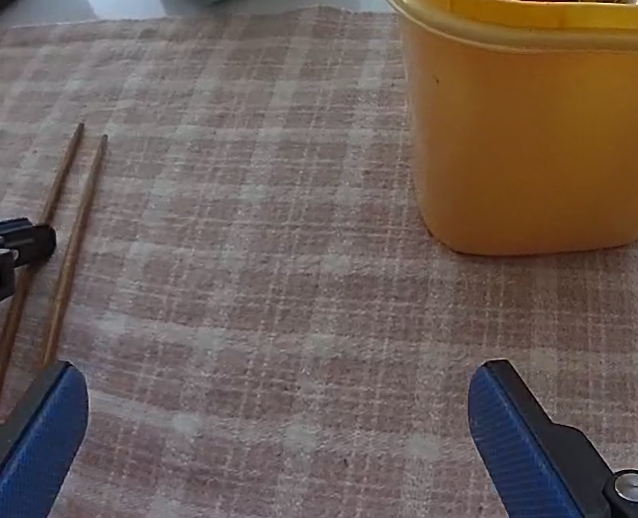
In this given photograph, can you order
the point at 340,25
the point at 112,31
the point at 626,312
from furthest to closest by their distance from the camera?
the point at 112,31
the point at 340,25
the point at 626,312

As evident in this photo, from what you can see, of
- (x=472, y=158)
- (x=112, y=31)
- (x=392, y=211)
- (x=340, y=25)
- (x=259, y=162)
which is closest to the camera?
(x=472, y=158)

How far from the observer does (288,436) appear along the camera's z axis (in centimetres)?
22.9

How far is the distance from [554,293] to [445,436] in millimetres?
80

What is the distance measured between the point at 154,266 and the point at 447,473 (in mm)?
163

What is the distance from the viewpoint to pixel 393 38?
341 mm

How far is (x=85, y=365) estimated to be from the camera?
0.832 feet

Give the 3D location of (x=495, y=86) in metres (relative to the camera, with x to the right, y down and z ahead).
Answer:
(0.052, -0.049, 0.162)

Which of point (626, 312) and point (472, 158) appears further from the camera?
point (626, 312)

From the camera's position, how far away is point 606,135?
17.6 cm

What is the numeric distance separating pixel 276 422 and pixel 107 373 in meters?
0.081

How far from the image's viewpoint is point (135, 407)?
24.0cm

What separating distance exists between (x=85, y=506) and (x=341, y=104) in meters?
0.239

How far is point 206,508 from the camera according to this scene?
0.216 meters

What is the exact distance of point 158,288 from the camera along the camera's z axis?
271mm

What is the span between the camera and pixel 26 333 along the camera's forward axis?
10.36 inches

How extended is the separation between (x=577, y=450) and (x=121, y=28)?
39.6 cm

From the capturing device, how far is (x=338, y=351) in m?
0.245

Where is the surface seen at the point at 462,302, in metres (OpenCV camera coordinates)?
(0.062, 0.019, 0.250)

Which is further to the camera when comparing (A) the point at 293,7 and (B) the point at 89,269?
(A) the point at 293,7

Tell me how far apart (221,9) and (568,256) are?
0.913 feet

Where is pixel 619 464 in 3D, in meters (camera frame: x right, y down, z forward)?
(0.119, 0.083, 0.204)

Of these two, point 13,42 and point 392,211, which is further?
point 13,42
